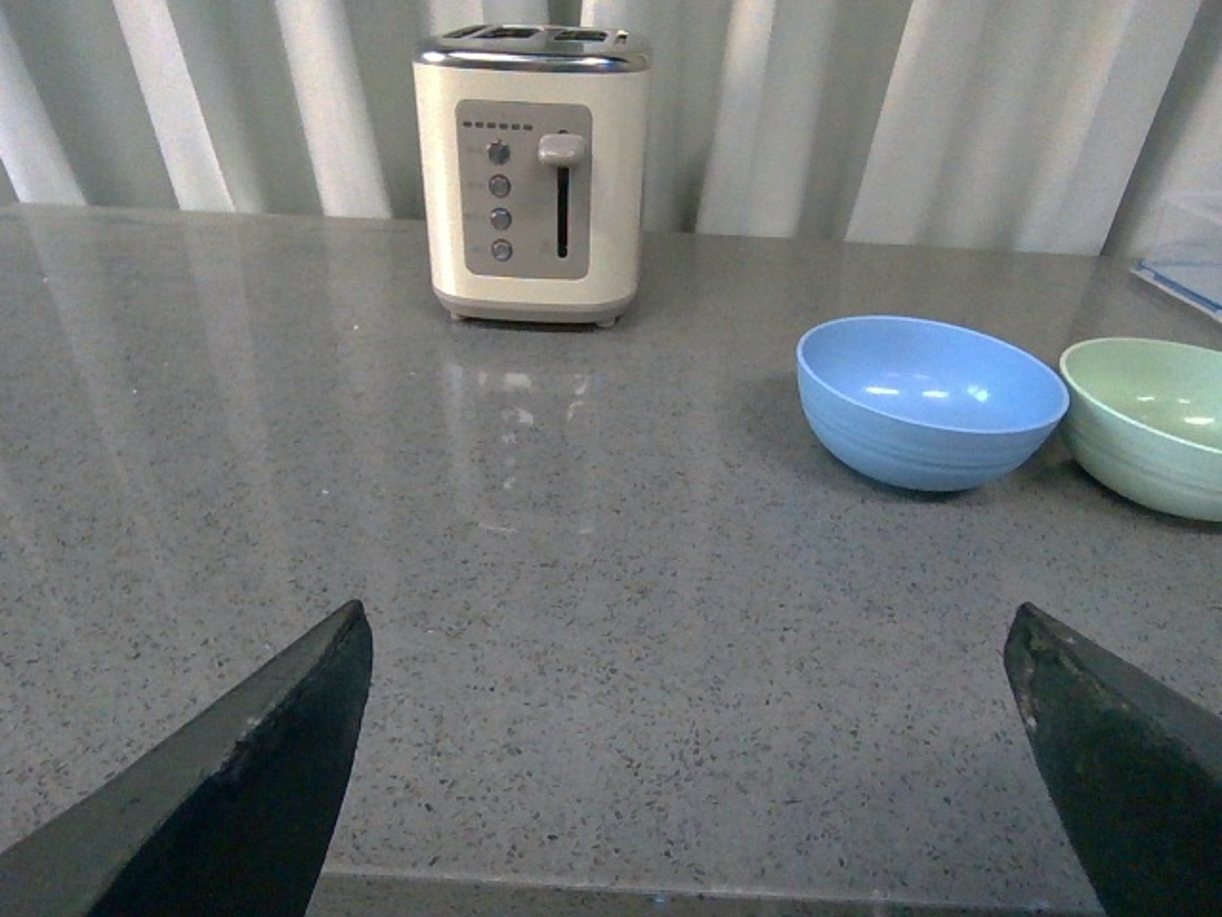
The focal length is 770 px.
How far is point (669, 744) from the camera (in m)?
0.262
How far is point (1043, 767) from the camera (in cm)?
9.3
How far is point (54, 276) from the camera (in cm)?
63.4
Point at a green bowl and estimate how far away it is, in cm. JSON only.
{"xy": [1159, 467], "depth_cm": 35.3}
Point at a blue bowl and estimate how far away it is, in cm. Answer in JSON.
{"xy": [927, 405], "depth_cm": 44.3}
